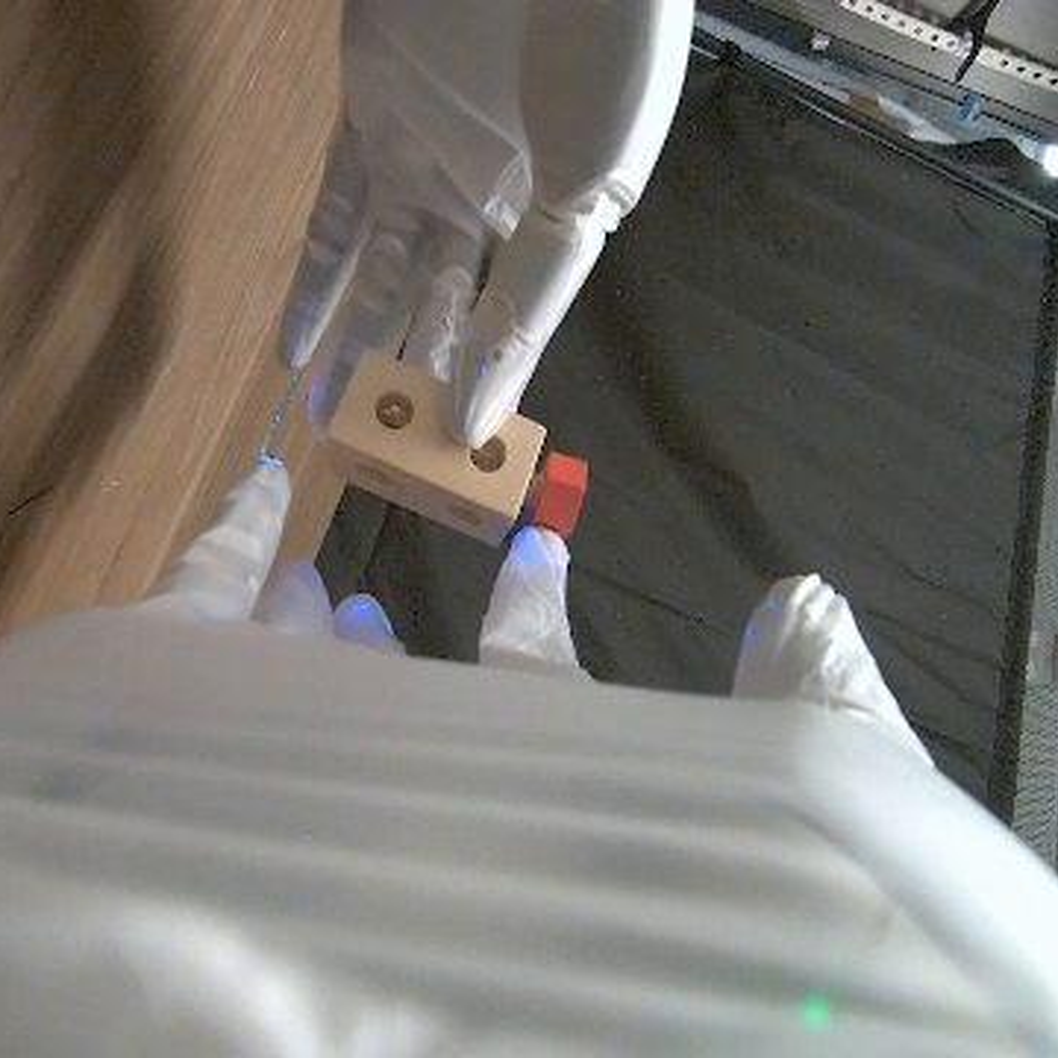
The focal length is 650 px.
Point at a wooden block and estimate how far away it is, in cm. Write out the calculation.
Location: (398, 454)
Endpoints: (338, 405), (526, 489)
Size in the image = sqrt((526 - 338)**2 + (489 - 405)**2) = 206 px
Physical size ~ 6.1 cm
Distance = focal length * physical size / size in the image = 650 * 6.1 / 206 = 19.2 cm
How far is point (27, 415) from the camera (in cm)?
22.6
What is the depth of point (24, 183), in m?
0.20
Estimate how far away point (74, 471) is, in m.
0.26
